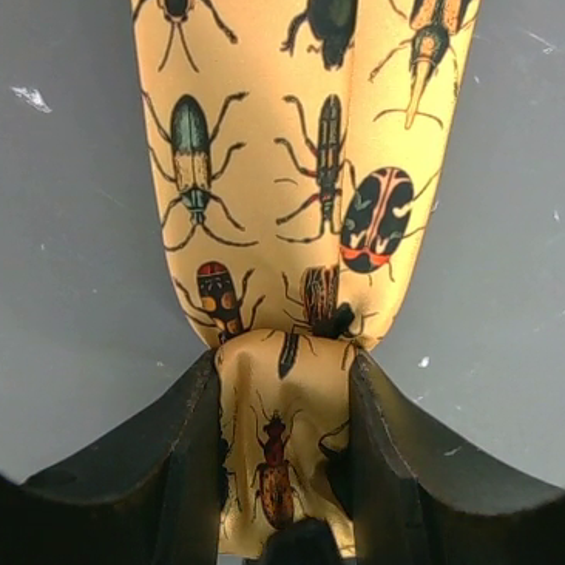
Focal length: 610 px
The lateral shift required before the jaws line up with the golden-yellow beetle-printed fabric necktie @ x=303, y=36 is 0.2 centimetres right.
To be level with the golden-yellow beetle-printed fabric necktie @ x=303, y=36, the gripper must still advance 0.8 centimetres.
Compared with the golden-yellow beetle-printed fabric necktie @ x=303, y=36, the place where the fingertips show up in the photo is lower.
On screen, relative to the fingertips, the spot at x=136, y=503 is lower.
